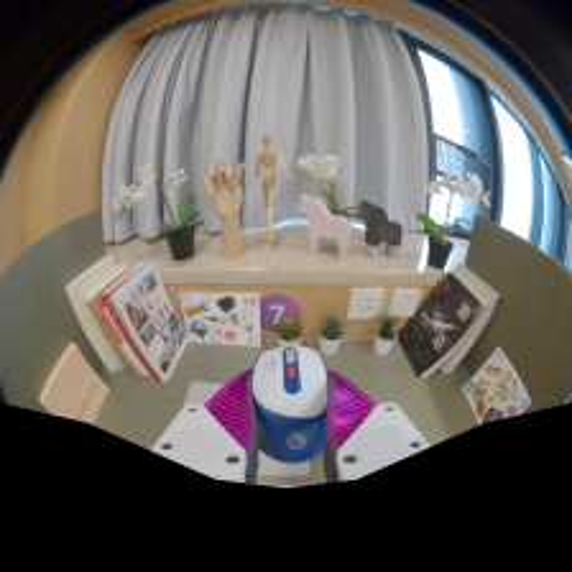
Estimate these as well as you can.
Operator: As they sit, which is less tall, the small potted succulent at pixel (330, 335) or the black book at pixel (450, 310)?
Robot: small potted succulent
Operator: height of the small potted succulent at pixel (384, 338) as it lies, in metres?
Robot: 0.104
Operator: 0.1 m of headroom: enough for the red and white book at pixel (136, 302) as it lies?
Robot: No.
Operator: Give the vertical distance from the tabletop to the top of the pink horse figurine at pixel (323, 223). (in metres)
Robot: 0.349
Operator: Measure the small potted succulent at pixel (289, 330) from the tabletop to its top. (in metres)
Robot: 0.093
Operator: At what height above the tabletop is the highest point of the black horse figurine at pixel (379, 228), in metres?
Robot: 0.354
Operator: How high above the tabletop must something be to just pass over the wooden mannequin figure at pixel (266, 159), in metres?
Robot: 0.514
